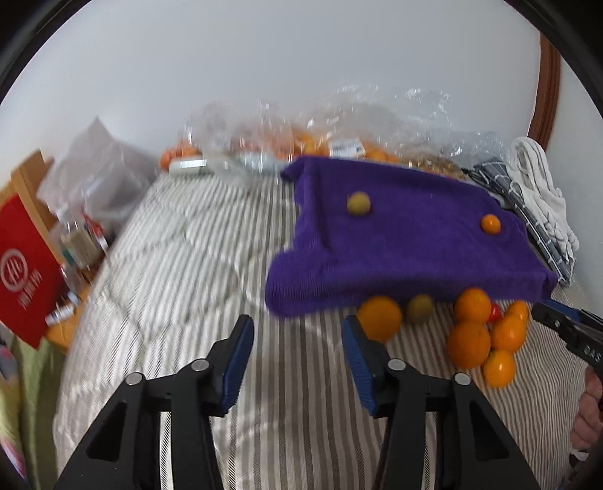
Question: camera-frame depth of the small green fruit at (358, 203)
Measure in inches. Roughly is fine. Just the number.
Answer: 10

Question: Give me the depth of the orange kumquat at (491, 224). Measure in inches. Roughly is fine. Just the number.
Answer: 10

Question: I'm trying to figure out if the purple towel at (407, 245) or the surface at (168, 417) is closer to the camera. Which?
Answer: surface at (168, 417)

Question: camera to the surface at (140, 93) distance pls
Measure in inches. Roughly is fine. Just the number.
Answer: 12

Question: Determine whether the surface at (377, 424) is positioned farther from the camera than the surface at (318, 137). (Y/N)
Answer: N

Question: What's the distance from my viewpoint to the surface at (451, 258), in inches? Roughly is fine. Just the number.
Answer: 9

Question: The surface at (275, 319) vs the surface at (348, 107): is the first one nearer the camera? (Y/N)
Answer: Y

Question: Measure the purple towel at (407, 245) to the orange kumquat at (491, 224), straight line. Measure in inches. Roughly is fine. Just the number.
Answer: 7

